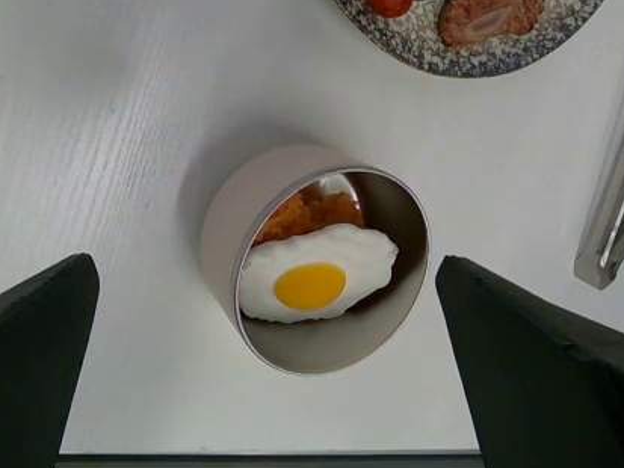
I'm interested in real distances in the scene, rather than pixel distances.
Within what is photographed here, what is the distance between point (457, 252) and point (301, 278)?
0.522 ft

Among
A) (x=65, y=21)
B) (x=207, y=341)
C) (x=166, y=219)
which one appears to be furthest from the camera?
(x=207, y=341)

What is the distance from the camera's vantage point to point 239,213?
0.956 ft

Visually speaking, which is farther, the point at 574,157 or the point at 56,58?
the point at 574,157

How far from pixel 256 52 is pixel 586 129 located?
0.275m

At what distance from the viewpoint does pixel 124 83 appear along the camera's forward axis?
278 millimetres

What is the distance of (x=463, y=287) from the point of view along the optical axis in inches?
5.33

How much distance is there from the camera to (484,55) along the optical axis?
35.6cm

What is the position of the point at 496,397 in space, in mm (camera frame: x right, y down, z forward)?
(35, 31, 118)

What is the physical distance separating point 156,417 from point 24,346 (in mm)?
273

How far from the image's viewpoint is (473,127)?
1.290ft

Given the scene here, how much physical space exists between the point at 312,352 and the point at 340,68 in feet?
0.525

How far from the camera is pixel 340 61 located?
329mm

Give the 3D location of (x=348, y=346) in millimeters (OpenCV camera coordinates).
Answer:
(20, 63, 337)

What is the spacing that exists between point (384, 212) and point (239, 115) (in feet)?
0.322

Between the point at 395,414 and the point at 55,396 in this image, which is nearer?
the point at 55,396

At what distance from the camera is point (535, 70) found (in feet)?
1.314

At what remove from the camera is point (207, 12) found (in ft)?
0.932

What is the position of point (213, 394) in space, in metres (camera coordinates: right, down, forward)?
(-0.062, 0.100, 0.372)

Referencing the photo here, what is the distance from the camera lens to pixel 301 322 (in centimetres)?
34.9

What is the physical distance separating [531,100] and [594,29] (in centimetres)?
7.0

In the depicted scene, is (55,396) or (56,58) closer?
(55,396)

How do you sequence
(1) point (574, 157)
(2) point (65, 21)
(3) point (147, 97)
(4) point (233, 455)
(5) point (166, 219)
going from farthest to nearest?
(1) point (574, 157), (4) point (233, 455), (5) point (166, 219), (3) point (147, 97), (2) point (65, 21)
